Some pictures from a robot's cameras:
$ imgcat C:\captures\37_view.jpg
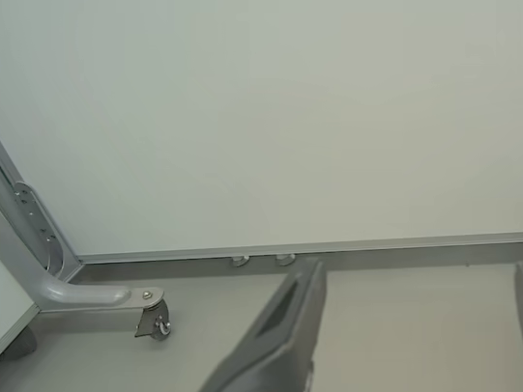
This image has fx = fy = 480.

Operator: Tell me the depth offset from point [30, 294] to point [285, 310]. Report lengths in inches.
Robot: -33.9 in.
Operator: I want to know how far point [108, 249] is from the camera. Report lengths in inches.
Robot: 41.8 in.
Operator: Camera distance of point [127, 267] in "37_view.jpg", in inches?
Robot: 44.5 in.
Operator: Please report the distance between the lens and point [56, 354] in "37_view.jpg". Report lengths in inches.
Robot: 38.3 in.
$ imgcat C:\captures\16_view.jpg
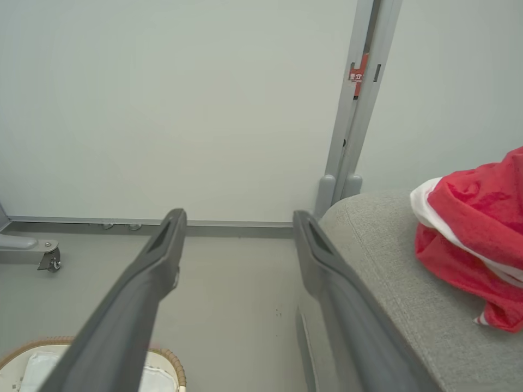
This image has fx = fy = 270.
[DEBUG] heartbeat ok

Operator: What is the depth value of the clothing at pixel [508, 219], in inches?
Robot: 9.5 in.
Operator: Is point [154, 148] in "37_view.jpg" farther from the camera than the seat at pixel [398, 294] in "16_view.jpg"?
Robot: Yes.
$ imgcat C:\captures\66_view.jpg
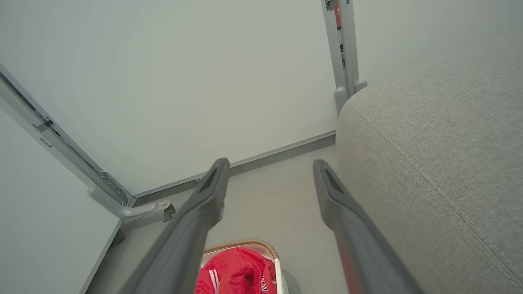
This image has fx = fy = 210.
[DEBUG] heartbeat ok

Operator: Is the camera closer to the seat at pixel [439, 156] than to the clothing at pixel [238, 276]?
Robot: Yes.
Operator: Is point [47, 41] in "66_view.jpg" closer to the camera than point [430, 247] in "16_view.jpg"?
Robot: No.
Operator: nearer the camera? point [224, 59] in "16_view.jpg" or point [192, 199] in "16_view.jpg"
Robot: Point [224, 59] in "16_view.jpg".
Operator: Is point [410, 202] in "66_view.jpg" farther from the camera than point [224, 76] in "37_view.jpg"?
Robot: No.
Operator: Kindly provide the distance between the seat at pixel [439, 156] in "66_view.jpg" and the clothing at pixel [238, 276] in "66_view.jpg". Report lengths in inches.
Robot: 16.0 in.
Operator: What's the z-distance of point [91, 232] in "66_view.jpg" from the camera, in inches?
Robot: 28.9 in.
